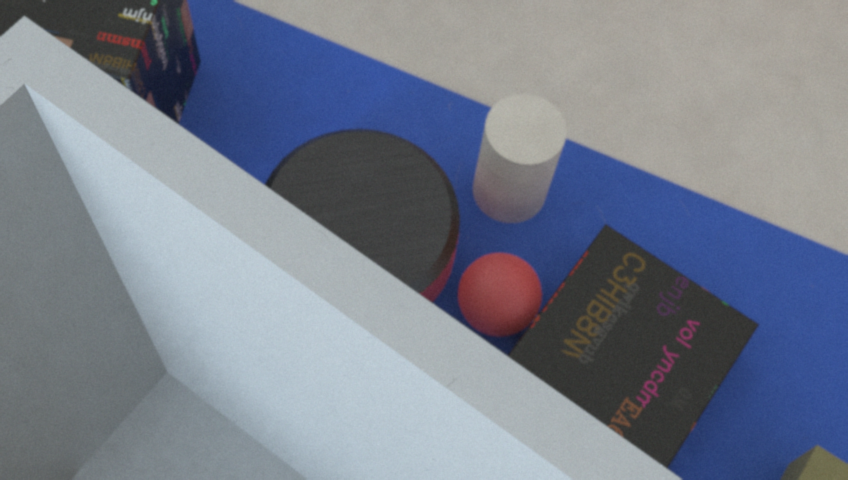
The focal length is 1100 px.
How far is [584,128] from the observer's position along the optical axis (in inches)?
57.14

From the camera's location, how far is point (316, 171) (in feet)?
1.522

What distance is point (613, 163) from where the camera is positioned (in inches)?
20.23

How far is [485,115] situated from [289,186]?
0.111 metres

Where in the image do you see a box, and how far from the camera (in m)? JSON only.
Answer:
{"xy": [634, 344], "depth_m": 0.445}

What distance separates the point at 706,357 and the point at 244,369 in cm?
19.5

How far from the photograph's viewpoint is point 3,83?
0.853 ft

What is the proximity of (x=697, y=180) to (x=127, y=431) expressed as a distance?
3.615 feet

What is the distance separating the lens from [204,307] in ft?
1.054

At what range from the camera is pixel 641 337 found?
1.466ft

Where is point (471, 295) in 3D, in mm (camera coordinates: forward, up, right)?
(451, -23, 19)

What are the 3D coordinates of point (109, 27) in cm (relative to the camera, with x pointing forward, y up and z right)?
(43.8, 8.5, -12.5)

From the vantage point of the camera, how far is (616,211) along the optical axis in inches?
19.81

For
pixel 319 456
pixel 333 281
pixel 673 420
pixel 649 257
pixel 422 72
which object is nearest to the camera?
pixel 333 281

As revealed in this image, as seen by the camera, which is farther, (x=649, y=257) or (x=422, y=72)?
(x=422, y=72)

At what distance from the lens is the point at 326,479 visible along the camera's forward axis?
413 millimetres

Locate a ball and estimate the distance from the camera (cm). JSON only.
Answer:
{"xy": [499, 294], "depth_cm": 44.6}

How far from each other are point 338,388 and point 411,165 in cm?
18.8

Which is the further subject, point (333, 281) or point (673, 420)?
point (673, 420)
